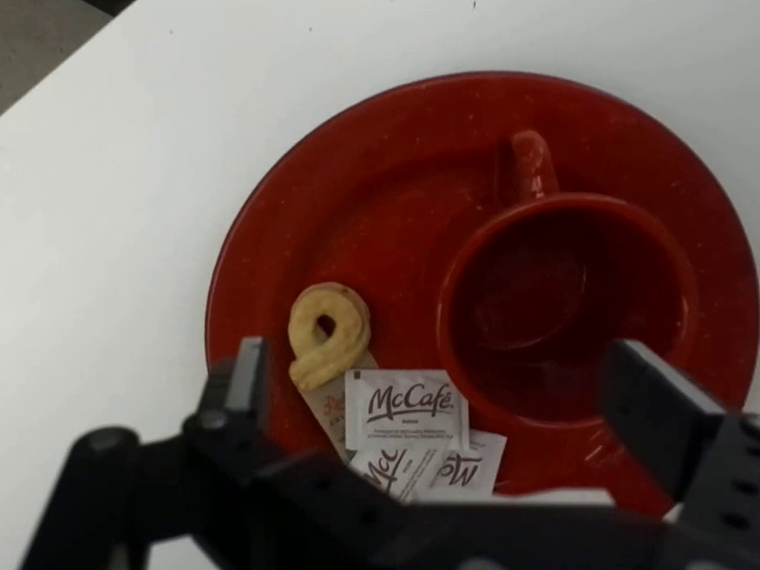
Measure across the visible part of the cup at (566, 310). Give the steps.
Physical size ≈ 9.4 cm
Edges: (515, 415), (622, 200)
Size in pixels = √((622 − 515)² + (415 − 200)²) = 240 px
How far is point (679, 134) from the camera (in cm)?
28.6
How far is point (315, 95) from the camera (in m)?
0.291
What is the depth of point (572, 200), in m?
0.211
